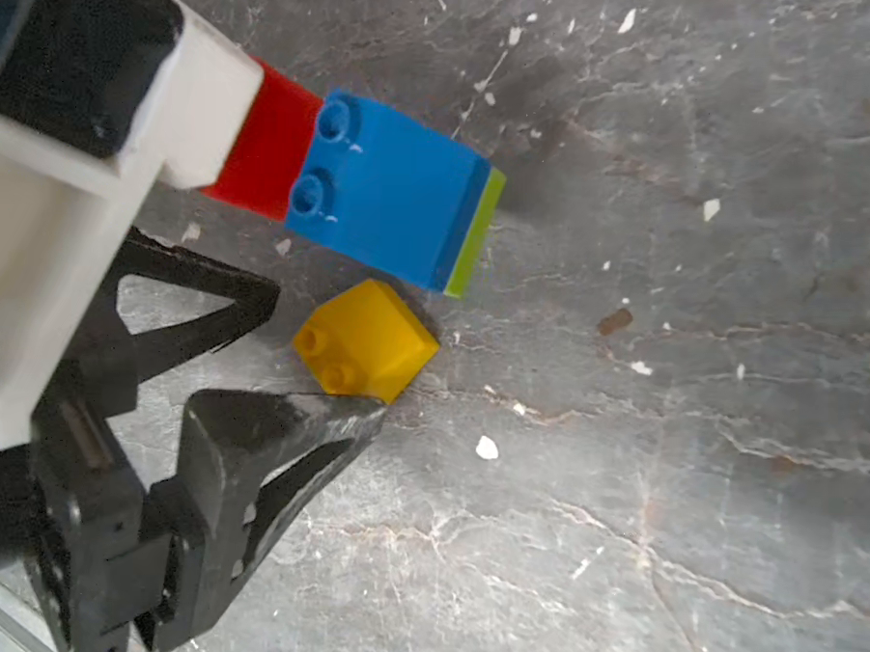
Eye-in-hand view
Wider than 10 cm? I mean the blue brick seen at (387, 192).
Nope
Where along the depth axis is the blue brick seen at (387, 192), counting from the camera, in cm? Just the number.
15.5
